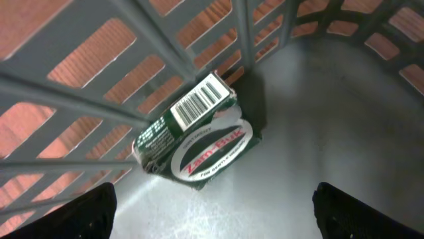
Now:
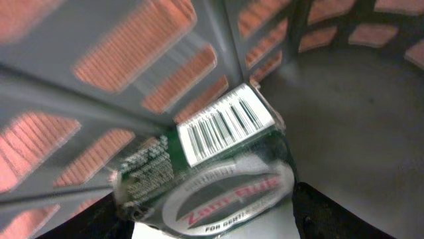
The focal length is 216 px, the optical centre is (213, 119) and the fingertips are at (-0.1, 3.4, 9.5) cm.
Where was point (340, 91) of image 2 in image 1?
[320, 70]
